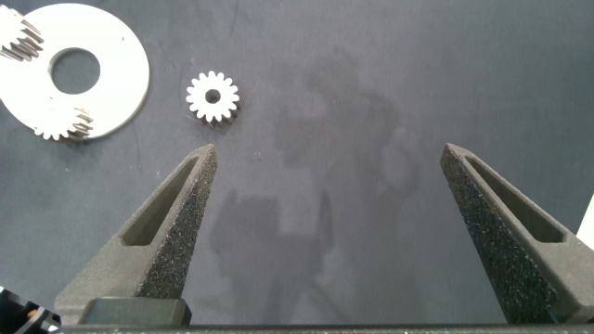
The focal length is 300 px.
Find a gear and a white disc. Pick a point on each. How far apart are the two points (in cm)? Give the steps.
Gear: at (213, 97), depth ≈ 31.6 cm
White disc: at (77, 26), depth ≈ 30.3 cm
Offset in the image plane ≈ 15.2 cm
Depth offset = 31.6 − 30.3 = 1.3 cm
Total distance = √(offset in the image plane² + depth offset²) = √(15.2² + 1.3²) = 15.3 cm
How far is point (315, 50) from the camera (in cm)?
34.4
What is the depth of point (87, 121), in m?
0.294
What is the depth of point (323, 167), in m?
0.336
